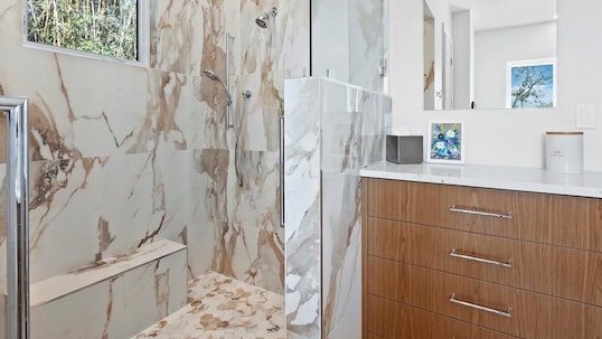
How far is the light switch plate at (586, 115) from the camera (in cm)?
156.9
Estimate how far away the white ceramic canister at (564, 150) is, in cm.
146.7
